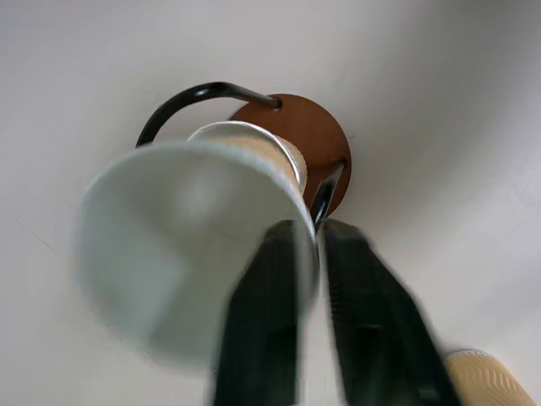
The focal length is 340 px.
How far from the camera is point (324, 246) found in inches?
3.10

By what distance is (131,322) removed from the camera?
9.4 cm

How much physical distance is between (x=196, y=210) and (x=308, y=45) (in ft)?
0.491

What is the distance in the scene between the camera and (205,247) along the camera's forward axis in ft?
0.507

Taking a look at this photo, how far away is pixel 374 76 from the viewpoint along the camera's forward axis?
228 mm

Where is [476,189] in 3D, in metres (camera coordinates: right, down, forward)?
(0.146, -0.010, 0.235)

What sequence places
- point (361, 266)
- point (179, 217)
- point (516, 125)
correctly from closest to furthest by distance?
1. point (361, 266)
2. point (179, 217)
3. point (516, 125)

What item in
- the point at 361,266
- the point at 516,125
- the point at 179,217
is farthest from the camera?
the point at 516,125

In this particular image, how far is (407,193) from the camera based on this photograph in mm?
244

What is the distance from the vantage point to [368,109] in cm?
23.4

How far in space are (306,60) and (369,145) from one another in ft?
0.247

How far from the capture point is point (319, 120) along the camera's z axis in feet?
0.774

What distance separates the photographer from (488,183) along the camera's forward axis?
233mm

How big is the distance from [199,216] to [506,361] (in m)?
0.271

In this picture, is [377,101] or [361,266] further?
[377,101]

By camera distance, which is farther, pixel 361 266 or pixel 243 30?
pixel 243 30

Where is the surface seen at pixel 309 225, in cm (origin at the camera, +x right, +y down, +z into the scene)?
(1.4, 0.8, 11.9)

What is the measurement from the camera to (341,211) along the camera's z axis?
256mm

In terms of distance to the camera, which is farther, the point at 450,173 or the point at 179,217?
the point at 450,173

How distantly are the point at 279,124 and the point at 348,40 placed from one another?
0.073 metres

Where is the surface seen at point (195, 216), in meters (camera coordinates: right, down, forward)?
(-0.034, 0.006, 0.154)

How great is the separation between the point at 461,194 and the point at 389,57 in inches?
4.30

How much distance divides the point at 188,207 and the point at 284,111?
0.120 metres
